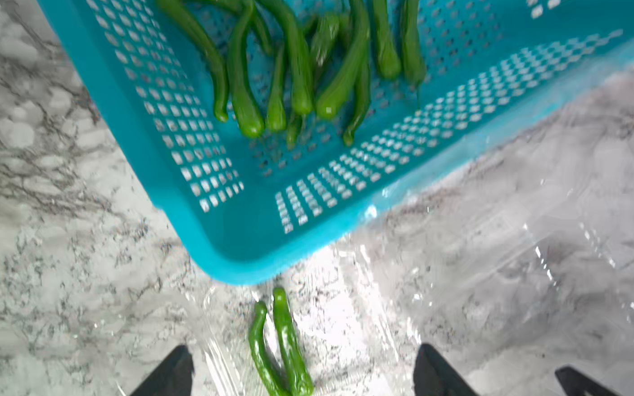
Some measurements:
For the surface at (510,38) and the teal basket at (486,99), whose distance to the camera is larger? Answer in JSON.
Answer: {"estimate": "surface at (510,38)"}
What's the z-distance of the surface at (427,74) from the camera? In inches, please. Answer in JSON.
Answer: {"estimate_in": 10.8}
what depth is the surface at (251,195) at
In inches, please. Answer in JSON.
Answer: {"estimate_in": 9.5}
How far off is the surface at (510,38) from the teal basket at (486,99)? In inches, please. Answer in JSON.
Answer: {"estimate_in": 4.5}
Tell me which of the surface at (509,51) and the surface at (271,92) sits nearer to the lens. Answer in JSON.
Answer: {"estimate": "surface at (271,92)"}
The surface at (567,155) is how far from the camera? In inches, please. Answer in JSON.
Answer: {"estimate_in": 11.9}
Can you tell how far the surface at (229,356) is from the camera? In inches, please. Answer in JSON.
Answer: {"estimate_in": 11.1}
